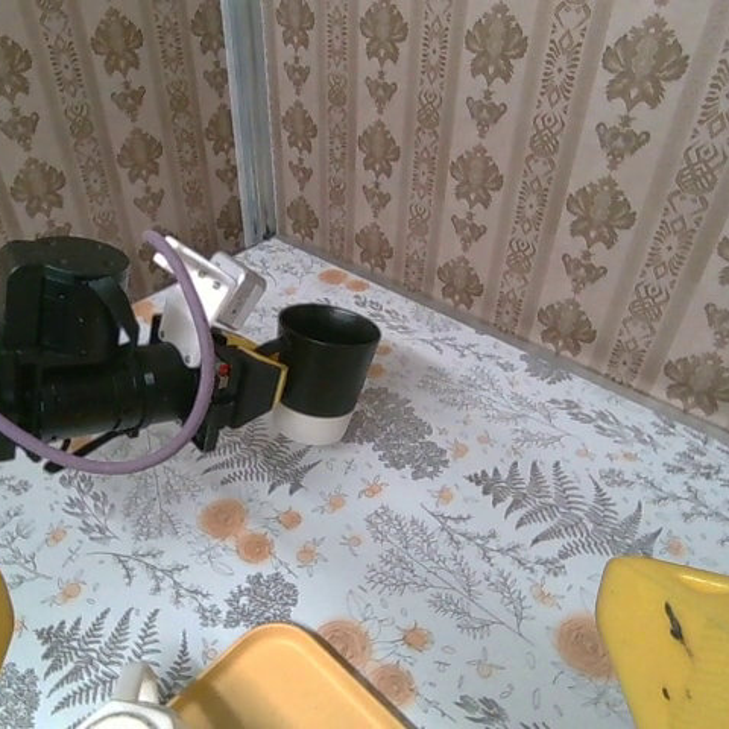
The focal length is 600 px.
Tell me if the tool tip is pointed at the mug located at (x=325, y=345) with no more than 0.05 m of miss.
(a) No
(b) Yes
(a)
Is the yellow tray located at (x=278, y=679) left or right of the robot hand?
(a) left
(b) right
(a)
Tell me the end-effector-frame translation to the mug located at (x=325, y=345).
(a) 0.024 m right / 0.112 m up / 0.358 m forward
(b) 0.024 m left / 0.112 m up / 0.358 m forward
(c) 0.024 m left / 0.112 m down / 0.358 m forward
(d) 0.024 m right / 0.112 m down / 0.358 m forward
(d)
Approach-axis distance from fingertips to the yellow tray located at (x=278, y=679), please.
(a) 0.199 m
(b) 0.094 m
(a)
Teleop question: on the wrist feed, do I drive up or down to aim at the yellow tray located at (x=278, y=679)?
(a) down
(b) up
(a)
